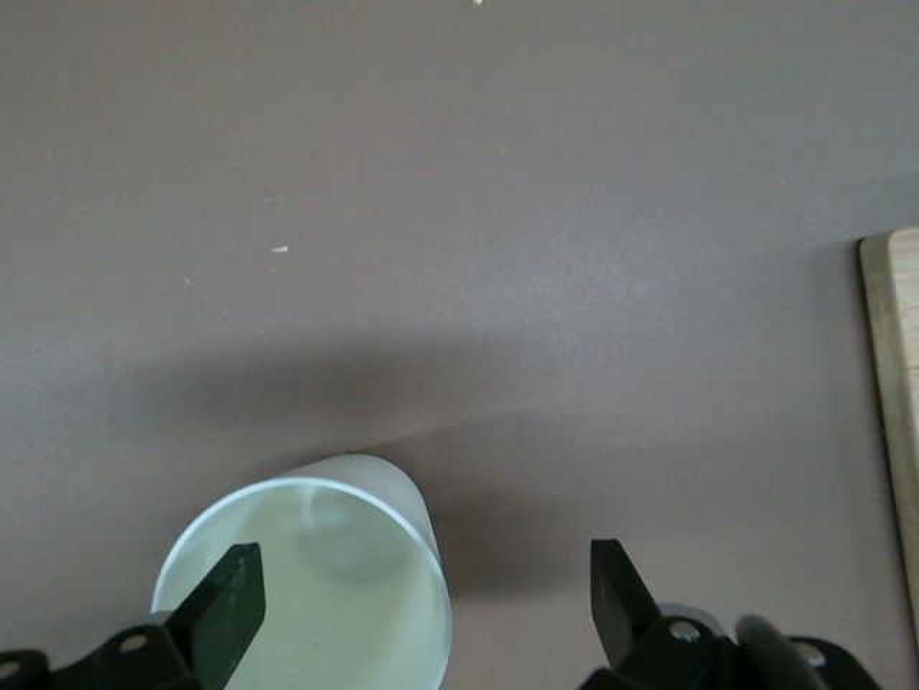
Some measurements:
Nearest to the fingers out of the cup @ (355,588) and the wooden cutting board @ (888,255)?
the cup

